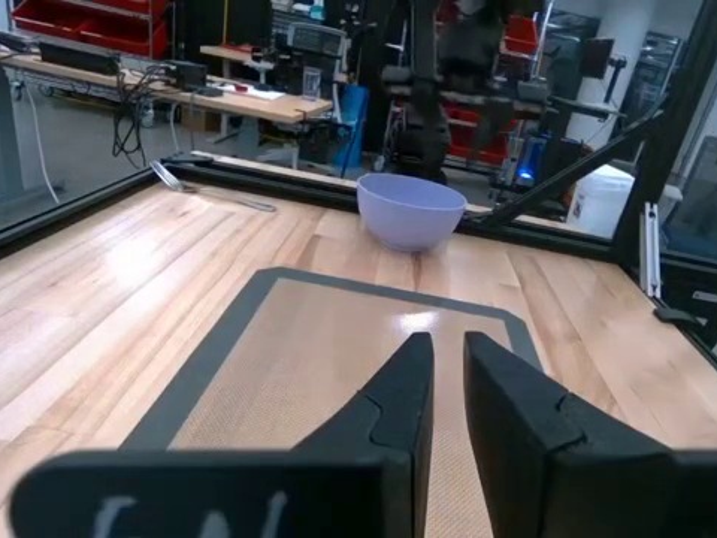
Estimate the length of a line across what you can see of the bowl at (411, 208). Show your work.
Real span: about 13.3 cm
Opposite edges: (358, 204), (458, 224)
Apparent span = sqrt((458 - 358)^2 + (224 - 204)^2) = 102 px
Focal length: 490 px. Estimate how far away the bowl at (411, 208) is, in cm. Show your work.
Depth = focal length * real span / apparent span = 490 * 13.3 / 102 = 63.9 cm
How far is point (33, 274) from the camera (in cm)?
43.0
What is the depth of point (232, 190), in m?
0.735
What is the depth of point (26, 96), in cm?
325.0
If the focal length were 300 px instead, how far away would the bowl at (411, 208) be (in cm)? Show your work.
Depth = focal length * real span / apparent span = 300 * 13.3 / 102 = 39.1 cm
